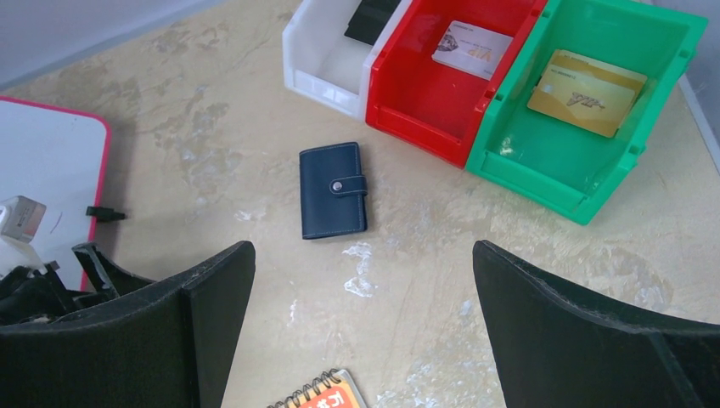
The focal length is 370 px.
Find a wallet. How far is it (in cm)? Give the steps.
Pixel: (334, 183)
Endpoints: (330, 145), (336, 235)
Size in the image = sqrt((336 - 330)^2 + (235 - 145)^2) = 90 px
Real size ≈ 10.4 cm
Distance = focal length * real size / size in the image = 370 * 10.4 / 90 = 42.8 cm
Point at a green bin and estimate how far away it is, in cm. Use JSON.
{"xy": [541, 156], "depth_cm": 37.3}
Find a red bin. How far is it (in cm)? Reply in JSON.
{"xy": [428, 99], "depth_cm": 42.1}
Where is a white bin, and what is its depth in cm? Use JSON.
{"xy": [329, 59], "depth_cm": 47.4}
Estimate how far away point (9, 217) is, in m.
0.327
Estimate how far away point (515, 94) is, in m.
0.351
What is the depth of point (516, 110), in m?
0.387
